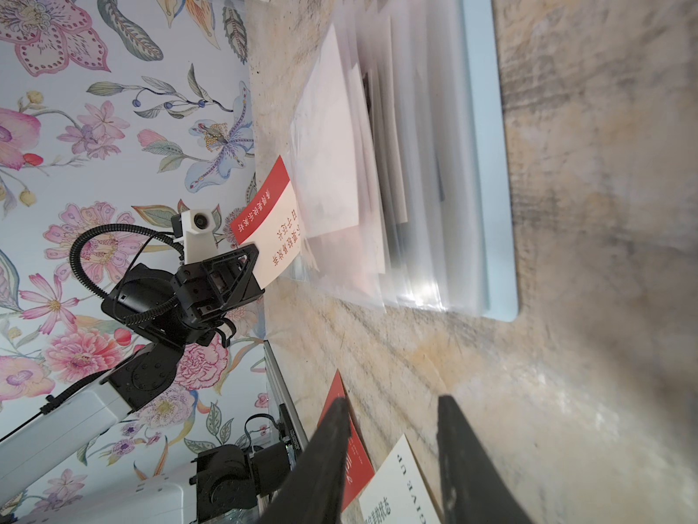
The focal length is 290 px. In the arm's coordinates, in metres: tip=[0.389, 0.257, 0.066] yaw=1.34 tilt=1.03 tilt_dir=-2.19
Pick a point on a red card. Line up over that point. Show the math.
Red card: at (359, 466)
Where the gripper would land: (501, 369)
Error right in the picture ~ -0.147 m
Error up in the picture ~ -0.156 m
Picture right, in the arm's axes = (cos(yaw), sin(yaw)) = (cos(1.34), sin(1.34)) = (0.229, 0.973)
Picture up, in the arm's axes = (-sin(yaw), cos(yaw)) = (-0.973, 0.229)
Move = error right * picture right + error up * picture up = -0.147 * (0.229, 0.973) + (-0.156) * (-0.973, 0.229) = (0.118, -0.179) m
Goal = tip + move = (0.389, 0.257) + (0.118, -0.179) = (0.507, 0.078) m
Length of the move = sqrt(0.118**2 + (-0.179)**2) = 0.214 m
Lined up already (within 0.02 m)? 0.214 >= 0.02, so no
